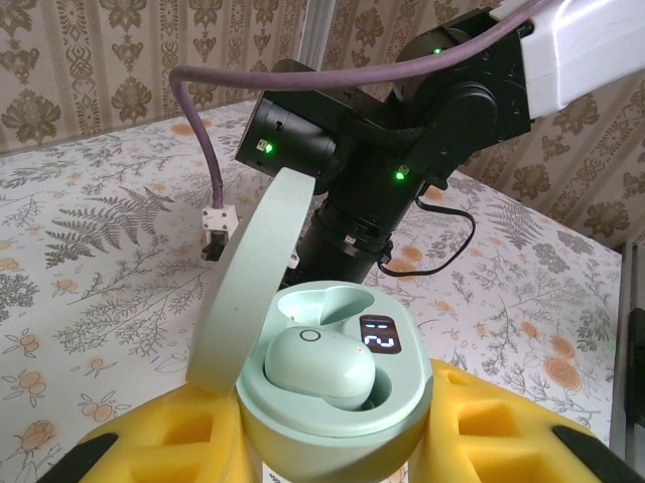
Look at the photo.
The range from the camera to the charging case at pixel <408, 403> is 68 mm.
The scene depth at the surface at <128, 97> is 603 mm.
From the viewpoint of this photo, the surface at <478, 375> is 387 mm away.
Looking through the camera, the surface at <505, 375> is about 395 mm away.
The distance between the lens and the surface at <319, 388> is 68 mm.
